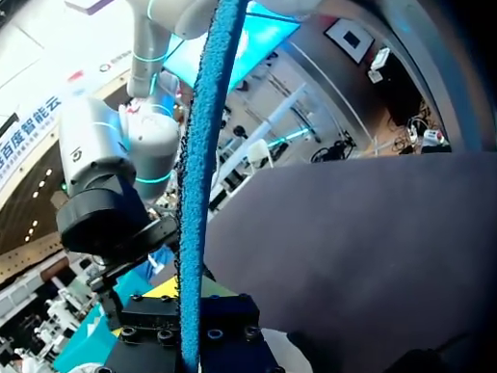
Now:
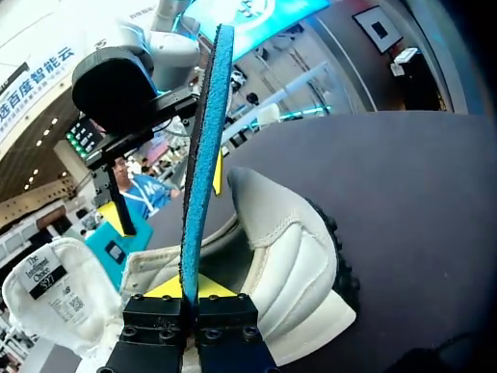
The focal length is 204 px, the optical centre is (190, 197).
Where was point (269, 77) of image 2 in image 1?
[252, 108]
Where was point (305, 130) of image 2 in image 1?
[294, 181]
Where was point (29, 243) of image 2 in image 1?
[35, 295]
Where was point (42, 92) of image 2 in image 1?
[34, 143]
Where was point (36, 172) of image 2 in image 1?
[35, 223]
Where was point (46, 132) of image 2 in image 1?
[42, 183]
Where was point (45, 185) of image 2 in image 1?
[46, 236]
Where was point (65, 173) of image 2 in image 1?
hidden
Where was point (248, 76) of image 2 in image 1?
[231, 110]
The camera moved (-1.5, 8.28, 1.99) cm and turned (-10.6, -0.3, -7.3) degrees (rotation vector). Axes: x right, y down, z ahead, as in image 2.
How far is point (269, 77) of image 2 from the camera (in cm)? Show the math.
Same point in image 1: (252, 108)
Lens distortion: too large to triangulate
Depth ≈ 349.0 cm
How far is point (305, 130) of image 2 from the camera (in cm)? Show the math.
Same point in image 1: (294, 181)
Lens distortion: too large to triangulate
Depth ≈ 45.1 cm
